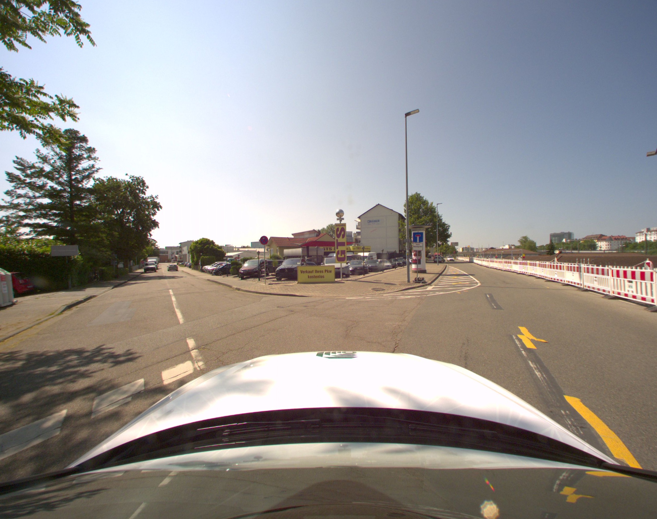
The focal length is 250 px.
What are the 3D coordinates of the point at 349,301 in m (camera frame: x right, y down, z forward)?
(0.62, 1.65, 9.48)

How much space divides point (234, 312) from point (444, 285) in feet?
35.3

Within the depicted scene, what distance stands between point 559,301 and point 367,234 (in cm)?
5807

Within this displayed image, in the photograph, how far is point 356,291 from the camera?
12.5 meters

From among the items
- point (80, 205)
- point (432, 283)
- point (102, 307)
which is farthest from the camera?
point (80, 205)

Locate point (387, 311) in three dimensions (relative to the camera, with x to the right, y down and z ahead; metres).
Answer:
(1.61, 1.57, 7.32)

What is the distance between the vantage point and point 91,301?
1122 cm

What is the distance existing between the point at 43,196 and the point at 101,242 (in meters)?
5.87

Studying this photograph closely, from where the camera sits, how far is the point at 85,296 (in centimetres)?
1224

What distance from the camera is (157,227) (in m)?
35.8

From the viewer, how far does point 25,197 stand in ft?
74.2

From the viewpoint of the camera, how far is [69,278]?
16596 millimetres

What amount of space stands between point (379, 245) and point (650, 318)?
5893cm

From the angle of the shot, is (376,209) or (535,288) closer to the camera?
(535,288)

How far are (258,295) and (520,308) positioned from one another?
10407mm

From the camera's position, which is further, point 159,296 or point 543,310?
point 159,296

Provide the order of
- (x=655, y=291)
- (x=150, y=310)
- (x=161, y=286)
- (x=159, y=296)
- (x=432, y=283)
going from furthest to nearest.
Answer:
(x=161, y=286), (x=432, y=283), (x=159, y=296), (x=150, y=310), (x=655, y=291)

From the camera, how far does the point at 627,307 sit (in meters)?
6.80

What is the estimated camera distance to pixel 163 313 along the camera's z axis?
309 inches

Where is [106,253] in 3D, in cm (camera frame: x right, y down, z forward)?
(-2337, -45, 2532)

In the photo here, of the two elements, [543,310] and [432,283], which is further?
[432,283]

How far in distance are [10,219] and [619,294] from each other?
42.3m

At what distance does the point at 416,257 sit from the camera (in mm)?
22568
